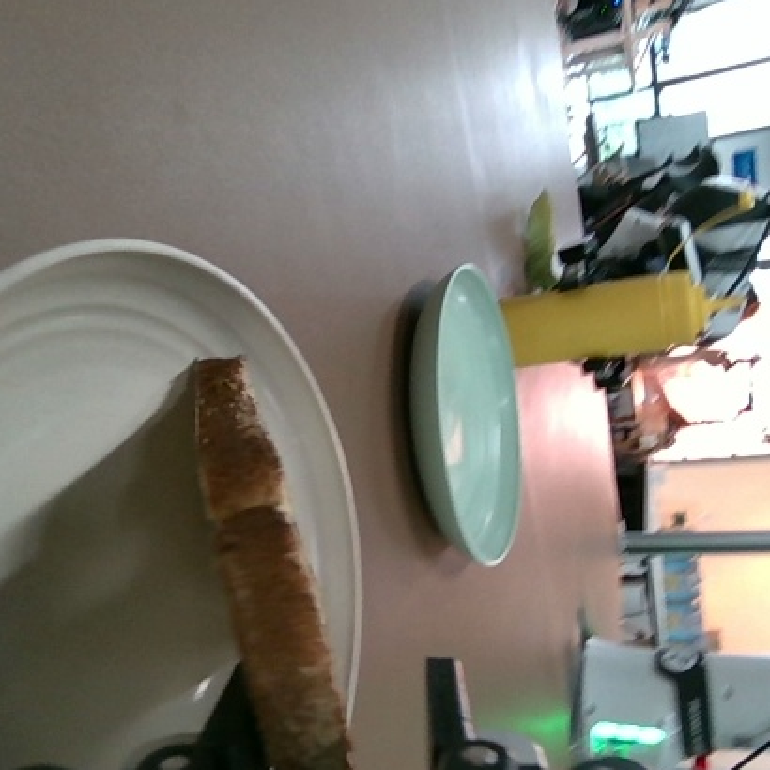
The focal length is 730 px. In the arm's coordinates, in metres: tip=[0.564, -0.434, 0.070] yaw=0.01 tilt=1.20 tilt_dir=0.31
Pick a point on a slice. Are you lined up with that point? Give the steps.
Slice: at (260, 547)
Where the gripper would land if lowered vertically: (120, 686)
Offset right in the picture: about -0.039 m, after correcting for the viewing angle (in raw pixels, the point is right of the landing spot)
Offset up in the picture: about 0.033 m
Picture right, in the arm's axes = (cos(yaw), sin(yaw)) = (cos(0.01), sin(0.01)) = (1.000, 0.010)
Picture up, in the arm's axes = (-sin(yaw), cos(yaw)) = (-0.010, 1.000)
Move = offset right * picture right + offset up * picture up = -0.039 * (1.000, 0.010) + 0.033 * (-0.010, 1.000) = (-0.039, 0.033) m
New position = tip + move = (0.564, -0.434) + (-0.039, 0.033) = (0.525, -0.401) m
Length of the move = sqrt((-0.039)^2 + 0.033^2) = 0.051 m
Lined up (within 0.02 m)? 0.051 >= 0.02, so no
